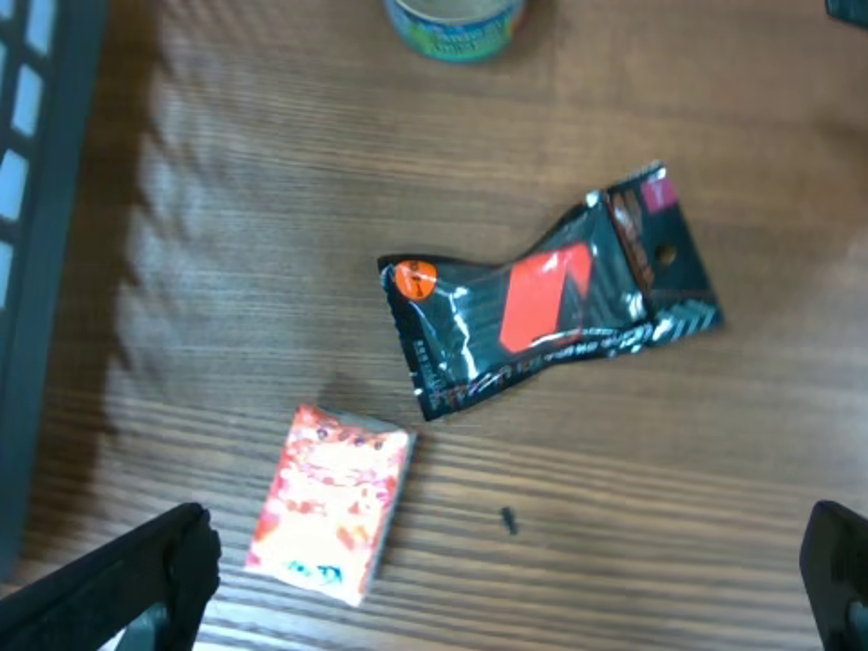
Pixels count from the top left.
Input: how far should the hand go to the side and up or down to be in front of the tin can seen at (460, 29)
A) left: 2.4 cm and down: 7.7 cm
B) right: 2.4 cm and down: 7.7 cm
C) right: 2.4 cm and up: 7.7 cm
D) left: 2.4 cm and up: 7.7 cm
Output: D)
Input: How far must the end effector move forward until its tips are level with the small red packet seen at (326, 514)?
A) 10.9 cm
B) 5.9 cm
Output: A)
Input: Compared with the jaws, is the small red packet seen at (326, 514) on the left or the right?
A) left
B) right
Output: A)
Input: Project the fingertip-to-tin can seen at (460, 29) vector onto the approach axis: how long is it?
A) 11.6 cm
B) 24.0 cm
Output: B)
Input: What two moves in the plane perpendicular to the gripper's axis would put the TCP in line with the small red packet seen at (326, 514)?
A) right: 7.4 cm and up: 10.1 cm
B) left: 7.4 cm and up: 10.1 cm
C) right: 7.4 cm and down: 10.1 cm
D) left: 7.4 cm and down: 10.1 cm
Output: D)
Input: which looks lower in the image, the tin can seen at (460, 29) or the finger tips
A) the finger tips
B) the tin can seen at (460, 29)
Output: A)
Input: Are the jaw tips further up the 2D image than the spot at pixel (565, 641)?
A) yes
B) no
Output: A)
